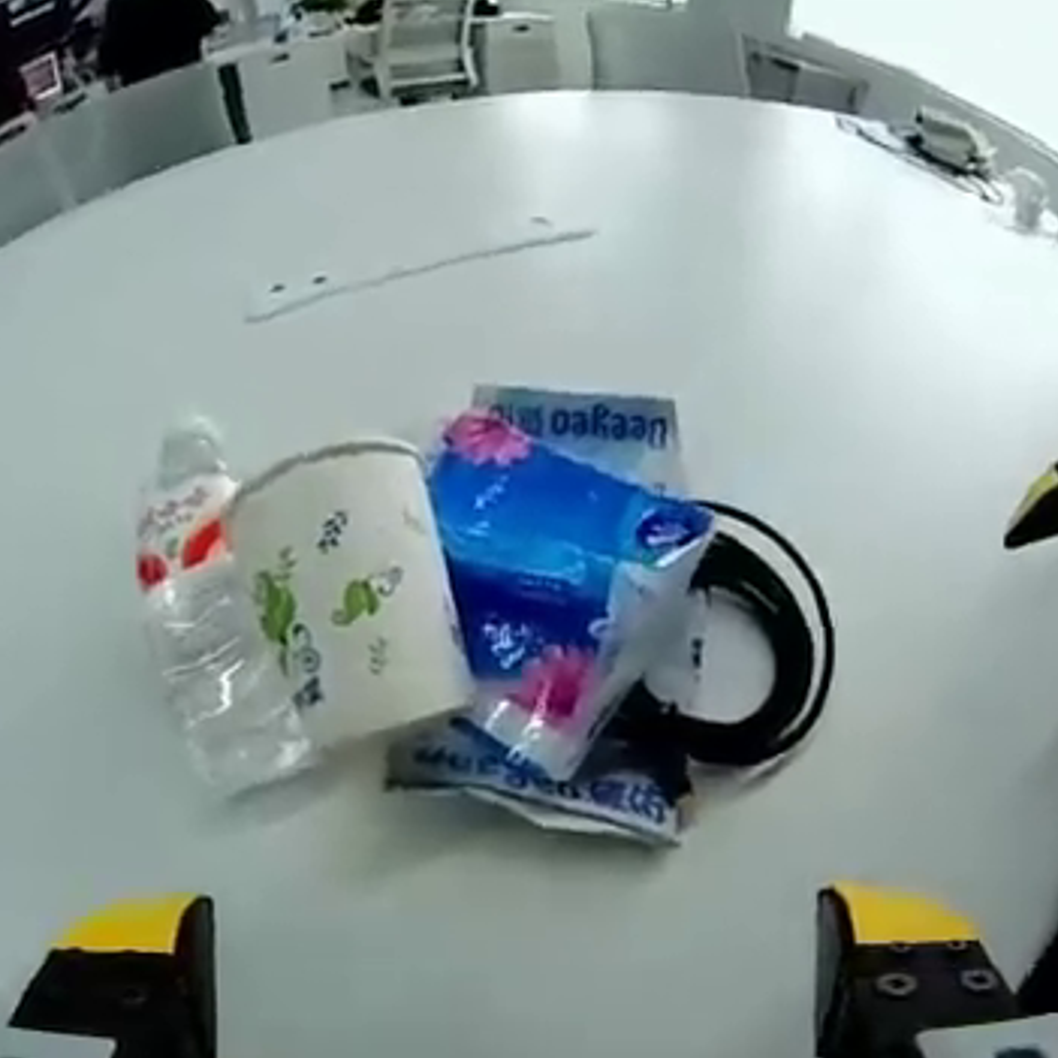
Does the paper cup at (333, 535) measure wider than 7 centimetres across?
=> no
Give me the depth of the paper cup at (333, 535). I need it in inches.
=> 6.6 inches
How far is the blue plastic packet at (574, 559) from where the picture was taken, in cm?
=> 18.8 centimetres
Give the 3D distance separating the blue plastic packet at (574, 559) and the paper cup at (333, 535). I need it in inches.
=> 2.8 inches
